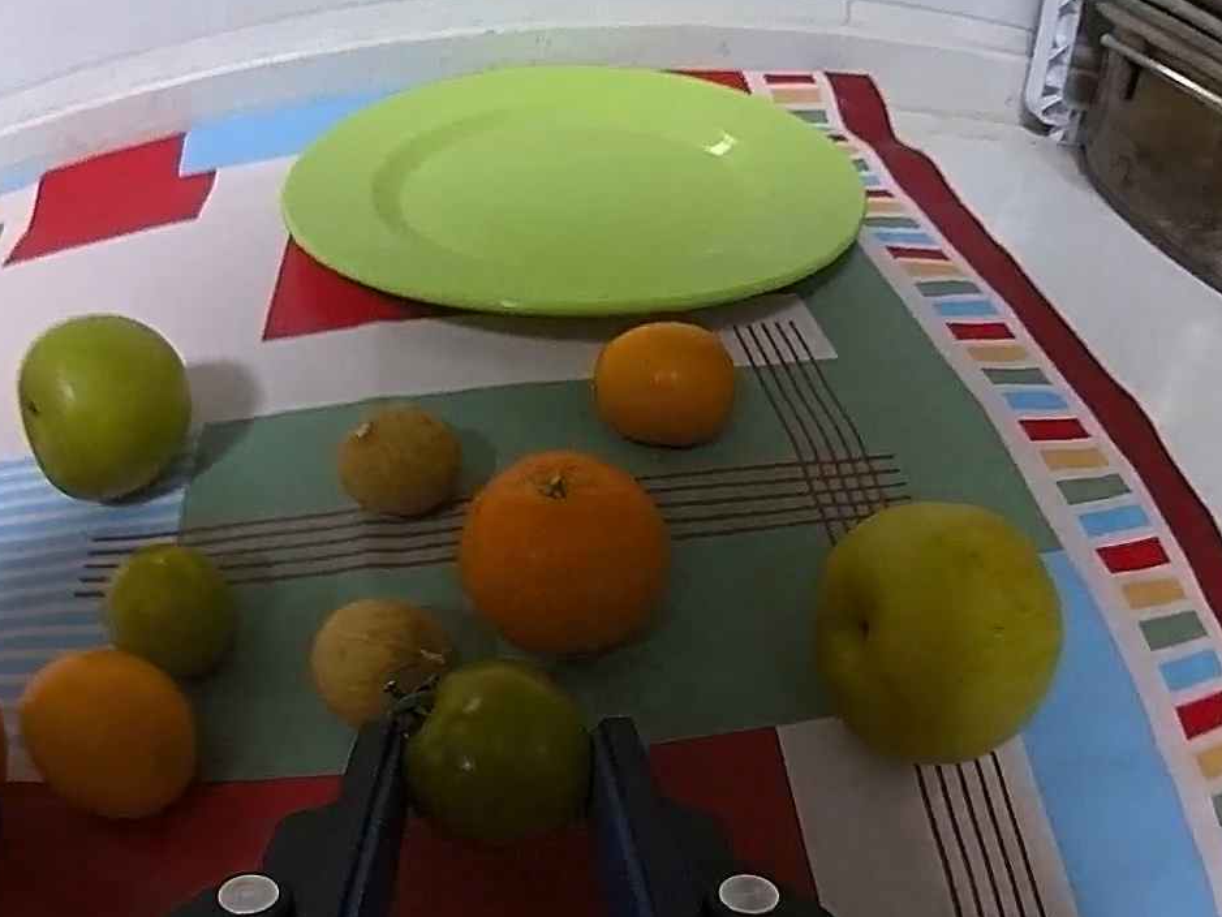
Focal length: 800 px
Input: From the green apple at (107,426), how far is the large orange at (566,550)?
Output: 11.5 cm.
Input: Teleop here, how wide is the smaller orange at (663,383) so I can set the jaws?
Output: 3.5 cm.
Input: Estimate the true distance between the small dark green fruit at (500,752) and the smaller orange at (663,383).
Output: 10.9 cm.
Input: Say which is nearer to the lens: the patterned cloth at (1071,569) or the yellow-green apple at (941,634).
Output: The yellow-green apple.
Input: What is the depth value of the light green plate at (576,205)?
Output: 28.1 cm.
